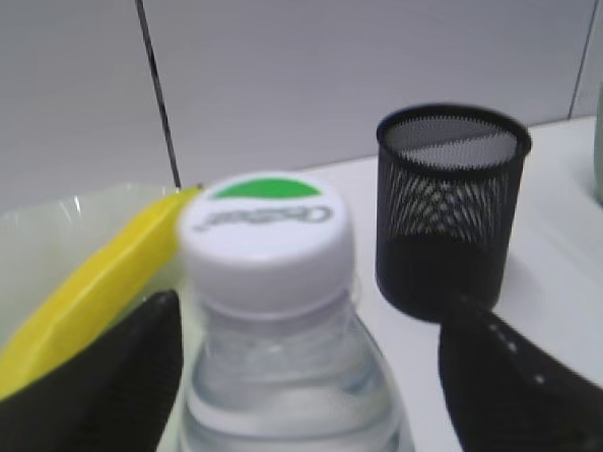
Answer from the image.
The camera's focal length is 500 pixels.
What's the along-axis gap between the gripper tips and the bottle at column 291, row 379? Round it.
Depth-wise, along the approach, the bottle at column 291, row 379 lies in front of the fingers by 0.11 meters.
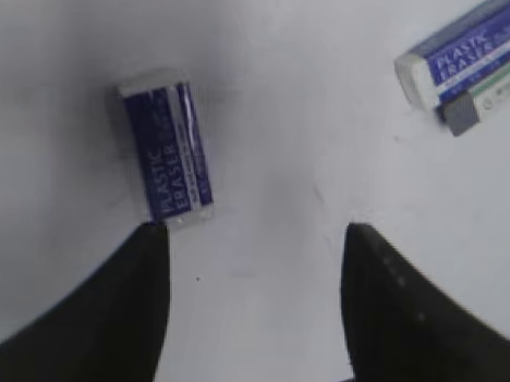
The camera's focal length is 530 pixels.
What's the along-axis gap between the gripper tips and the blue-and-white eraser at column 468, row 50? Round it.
Depth-wise, along the approach, the blue-and-white eraser at column 468, row 50 lies in front of the fingers by 0.08 meters.
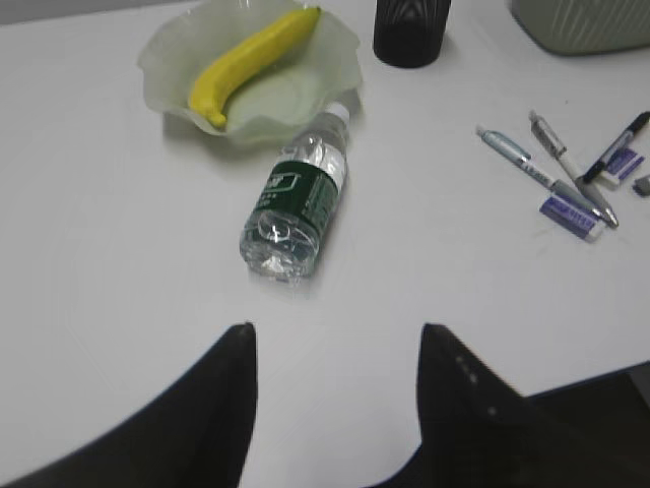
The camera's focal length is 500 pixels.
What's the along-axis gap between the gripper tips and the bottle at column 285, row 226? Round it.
Depth-wise, along the approach, the bottle at column 285, row 226 lies in front of the fingers by 0.24 meters.
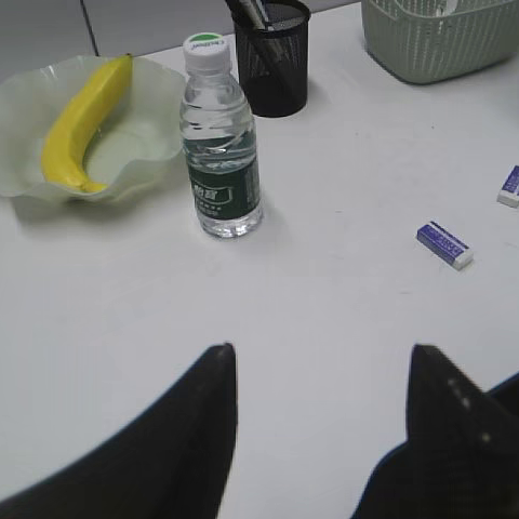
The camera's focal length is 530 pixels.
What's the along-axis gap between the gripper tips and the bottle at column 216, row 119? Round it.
Depth-wise, along the approach, the bottle at column 216, row 119 lies in front of the fingers by 0.30 meters.
